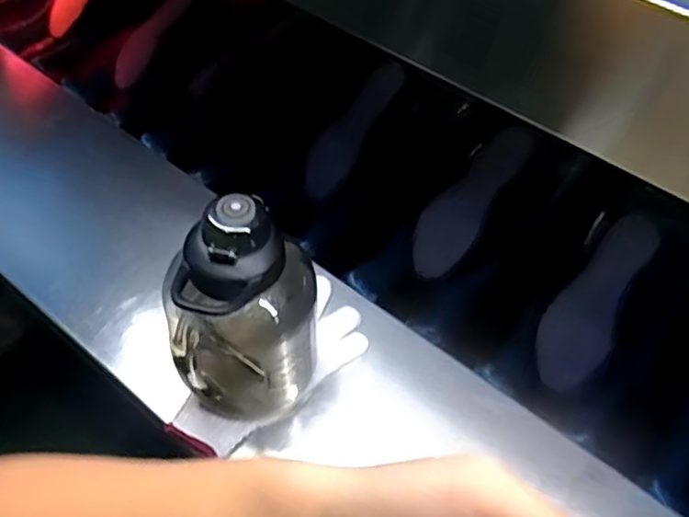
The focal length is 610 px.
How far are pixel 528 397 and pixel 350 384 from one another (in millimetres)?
198

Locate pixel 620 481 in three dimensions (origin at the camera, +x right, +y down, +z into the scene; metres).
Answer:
(0.254, 0.205, 0.565)

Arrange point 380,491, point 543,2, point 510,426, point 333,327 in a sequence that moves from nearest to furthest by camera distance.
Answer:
point 380,491 → point 510,426 → point 333,327 → point 543,2

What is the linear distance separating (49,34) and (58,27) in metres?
0.046

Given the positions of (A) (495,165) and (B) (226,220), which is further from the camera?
(A) (495,165)

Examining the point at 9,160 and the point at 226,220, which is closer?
the point at 226,220

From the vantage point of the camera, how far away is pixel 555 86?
0.799 meters

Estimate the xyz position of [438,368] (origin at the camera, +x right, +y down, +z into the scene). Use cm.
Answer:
(9.5, 11.1, 62.0)

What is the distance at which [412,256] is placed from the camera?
0.754 metres

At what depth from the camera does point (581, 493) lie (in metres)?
0.550

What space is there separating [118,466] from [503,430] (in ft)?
1.357

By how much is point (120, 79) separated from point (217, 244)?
567 millimetres

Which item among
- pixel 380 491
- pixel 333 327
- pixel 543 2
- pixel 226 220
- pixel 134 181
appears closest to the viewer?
pixel 380 491

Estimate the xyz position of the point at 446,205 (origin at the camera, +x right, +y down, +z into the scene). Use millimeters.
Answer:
(126, -66, 763)

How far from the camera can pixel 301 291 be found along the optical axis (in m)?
0.505

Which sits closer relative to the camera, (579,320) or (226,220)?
(226,220)

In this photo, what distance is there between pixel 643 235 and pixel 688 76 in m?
0.202

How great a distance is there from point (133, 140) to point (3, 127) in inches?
6.36

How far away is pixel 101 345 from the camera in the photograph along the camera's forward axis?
0.621 m

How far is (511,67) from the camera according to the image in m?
0.801

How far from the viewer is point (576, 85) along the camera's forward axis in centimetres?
79.0

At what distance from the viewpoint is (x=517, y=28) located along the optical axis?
0.773m

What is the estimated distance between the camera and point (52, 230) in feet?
2.527
